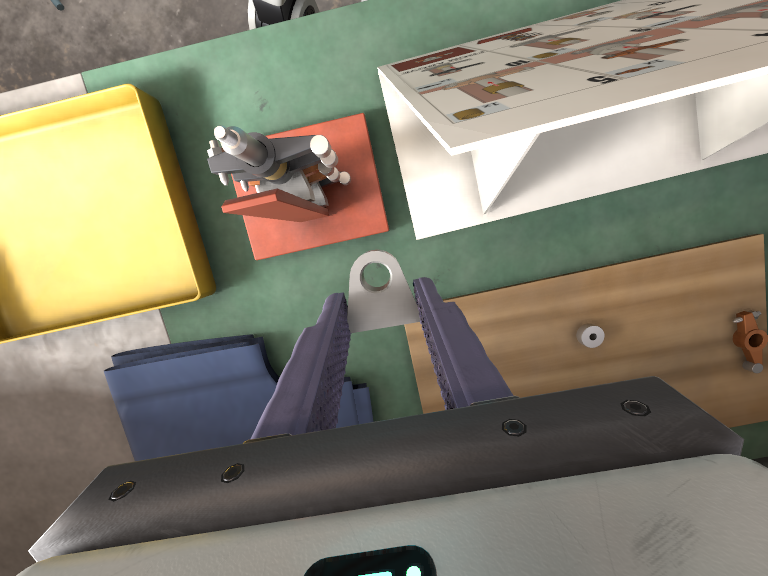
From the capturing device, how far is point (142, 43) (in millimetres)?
1144

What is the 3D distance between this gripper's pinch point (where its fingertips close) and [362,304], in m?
0.02

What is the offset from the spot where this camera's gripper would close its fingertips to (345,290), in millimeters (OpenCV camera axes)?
(-46, -6, 205)

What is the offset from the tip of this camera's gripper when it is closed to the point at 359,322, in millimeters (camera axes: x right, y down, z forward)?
(-13, 11, -12)

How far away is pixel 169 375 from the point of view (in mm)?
406

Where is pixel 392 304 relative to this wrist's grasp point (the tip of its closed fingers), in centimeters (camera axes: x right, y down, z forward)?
(0.6, 0.0, -1.4)

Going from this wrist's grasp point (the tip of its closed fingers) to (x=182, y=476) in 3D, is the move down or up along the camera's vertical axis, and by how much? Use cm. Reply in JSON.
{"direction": "down", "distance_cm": 3.1}

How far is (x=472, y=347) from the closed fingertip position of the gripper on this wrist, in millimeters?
96

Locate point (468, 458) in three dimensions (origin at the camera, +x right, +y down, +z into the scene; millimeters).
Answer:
(16, 32, 63)

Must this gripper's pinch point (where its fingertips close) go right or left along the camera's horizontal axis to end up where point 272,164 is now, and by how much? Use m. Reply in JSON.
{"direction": "left", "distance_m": 0.075}

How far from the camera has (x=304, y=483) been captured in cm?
6.4

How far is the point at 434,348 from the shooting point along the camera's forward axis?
128 millimetres

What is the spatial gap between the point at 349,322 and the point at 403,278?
0.133ft

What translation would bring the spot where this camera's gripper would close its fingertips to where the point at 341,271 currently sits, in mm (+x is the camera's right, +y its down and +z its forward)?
(-50, -30, 201)

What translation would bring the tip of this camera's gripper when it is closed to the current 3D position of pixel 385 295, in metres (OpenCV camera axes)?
(0.002, -0.005, -0.015)

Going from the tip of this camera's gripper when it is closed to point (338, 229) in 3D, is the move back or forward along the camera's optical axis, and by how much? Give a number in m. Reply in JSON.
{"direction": "forward", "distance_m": 0.175}

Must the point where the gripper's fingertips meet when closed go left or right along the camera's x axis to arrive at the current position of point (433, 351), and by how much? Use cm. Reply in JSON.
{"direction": "right", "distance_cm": 2.2}

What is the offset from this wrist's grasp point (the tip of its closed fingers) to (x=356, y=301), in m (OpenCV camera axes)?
(-0.015, -0.002, -0.014)

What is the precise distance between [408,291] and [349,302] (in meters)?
0.04

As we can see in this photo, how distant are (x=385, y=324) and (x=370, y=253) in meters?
0.04
